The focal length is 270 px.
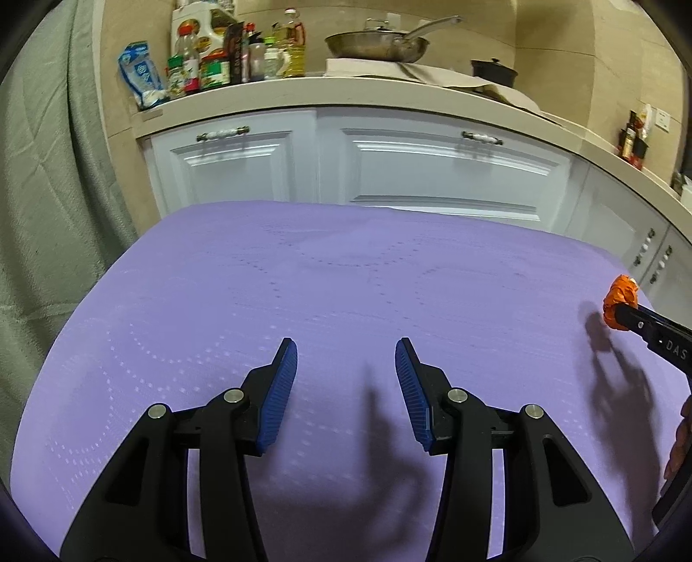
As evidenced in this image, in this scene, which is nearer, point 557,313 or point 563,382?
point 563,382

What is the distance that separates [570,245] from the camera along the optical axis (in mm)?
303

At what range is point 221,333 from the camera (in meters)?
0.184

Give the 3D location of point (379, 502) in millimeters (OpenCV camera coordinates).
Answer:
(16, 117, 103)

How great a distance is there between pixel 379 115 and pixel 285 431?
0.573 metres

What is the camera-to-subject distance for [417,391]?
0.087 metres

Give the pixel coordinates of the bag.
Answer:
[621,303]

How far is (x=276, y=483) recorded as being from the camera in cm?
11.0

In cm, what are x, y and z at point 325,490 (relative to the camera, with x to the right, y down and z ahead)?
(-1.2, 11.1, 10.9)

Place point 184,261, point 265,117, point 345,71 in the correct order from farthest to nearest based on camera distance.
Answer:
point 345,71 > point 265,117 > point 184,261

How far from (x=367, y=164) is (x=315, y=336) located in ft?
1.614

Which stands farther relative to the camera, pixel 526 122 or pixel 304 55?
pixel 304 55

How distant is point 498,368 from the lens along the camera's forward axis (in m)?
0.165

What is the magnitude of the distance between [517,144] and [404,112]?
335 millimetres

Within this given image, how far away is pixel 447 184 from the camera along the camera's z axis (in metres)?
0.611

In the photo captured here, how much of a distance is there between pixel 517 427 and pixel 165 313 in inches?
9.92

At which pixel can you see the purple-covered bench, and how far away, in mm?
(303, 281), 230 mm

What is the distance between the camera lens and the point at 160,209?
55.0cm

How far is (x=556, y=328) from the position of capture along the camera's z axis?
0.191 metres
